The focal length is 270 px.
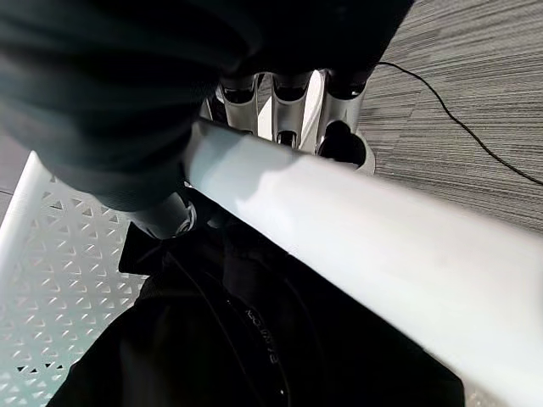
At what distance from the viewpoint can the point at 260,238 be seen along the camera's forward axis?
0.115 metres

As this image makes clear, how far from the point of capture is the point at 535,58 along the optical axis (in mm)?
636

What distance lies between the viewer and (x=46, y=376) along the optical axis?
0.181 metres

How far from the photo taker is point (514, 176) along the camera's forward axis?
60.5 centimetres

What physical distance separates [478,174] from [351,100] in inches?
30.41

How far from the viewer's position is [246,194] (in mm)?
77

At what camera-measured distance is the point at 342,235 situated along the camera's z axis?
0.199ft

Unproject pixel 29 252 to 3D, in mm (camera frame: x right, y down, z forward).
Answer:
(-117, 19, 137)

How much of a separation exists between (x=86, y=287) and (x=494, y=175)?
2.725 ft

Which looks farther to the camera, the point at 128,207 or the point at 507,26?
the point at 507,26

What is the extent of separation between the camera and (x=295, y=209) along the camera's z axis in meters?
0.066

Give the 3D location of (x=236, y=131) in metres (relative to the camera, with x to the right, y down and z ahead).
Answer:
(-0.007, -0.027, 0.086)

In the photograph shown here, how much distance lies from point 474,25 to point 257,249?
110.9 centimetres

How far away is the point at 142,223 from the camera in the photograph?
3.76 inches

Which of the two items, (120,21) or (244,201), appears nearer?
(120,21)

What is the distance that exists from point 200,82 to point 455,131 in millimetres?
912

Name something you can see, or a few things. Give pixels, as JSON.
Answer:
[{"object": "black garment", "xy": [237, 338]}]

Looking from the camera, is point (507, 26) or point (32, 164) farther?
point (507, 26)
